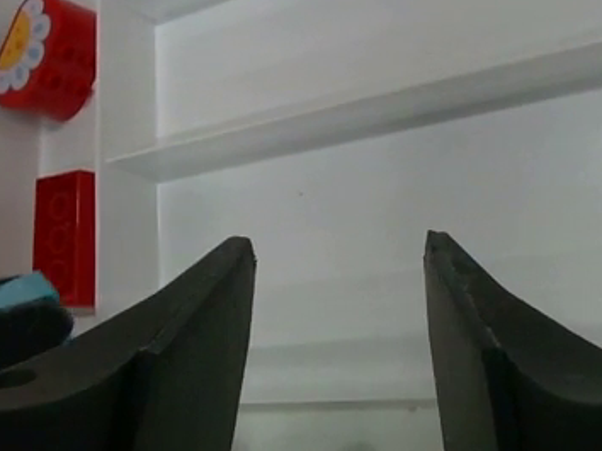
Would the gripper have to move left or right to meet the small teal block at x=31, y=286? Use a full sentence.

In the photo, the small teal block at x=31, y=286 is found to the left of the gripper.

